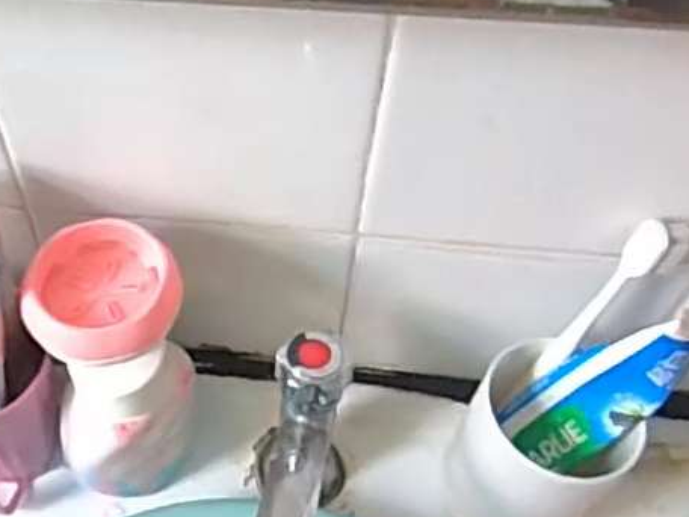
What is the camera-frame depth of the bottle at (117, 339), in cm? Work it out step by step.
Opposite edges: (80, 222), (162, 489)
Real size across the line of sight ≈ 13.2 cm
Size in pixels = √((162 - 80)² + (489 - 222)²) = 279 px
Focal length ≈ 920 px
Distance from the camera = focal length × real size / size in pixels = 920 × 13.2 / 279 = 43.5 cm
